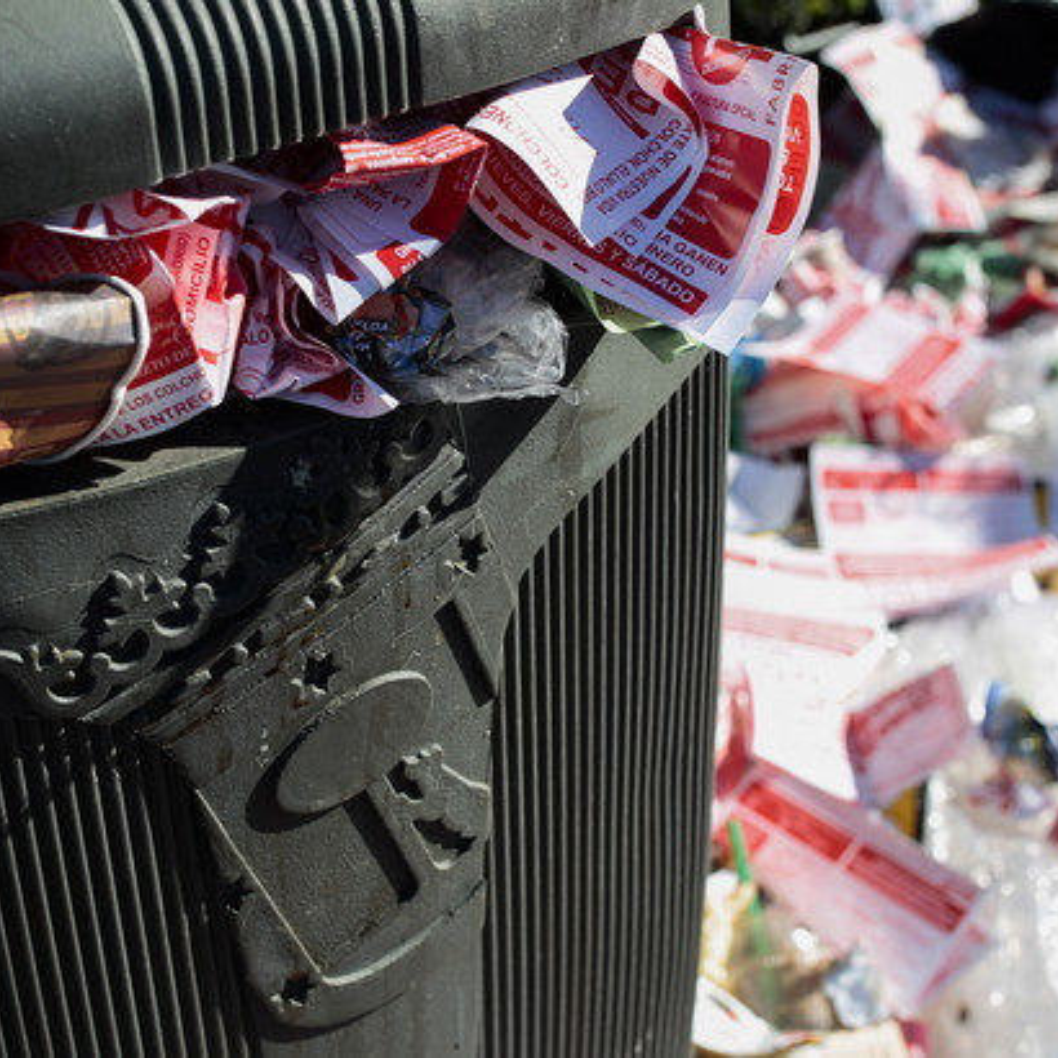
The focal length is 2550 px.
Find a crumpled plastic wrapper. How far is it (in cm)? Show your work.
Pixel: (463, 329)
Edges: (326, 336), (563, 323)
Apparent size = √((563 − 326)² + (336 − 323)²) = 237 px
True size ≈ 7.5 cm
Distance = focal length × true size / apparent size = 2550 × 7.5 / 237 = 80.7 cm
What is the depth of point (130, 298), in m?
0.72
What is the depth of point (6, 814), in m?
0.77
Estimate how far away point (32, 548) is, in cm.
72.5
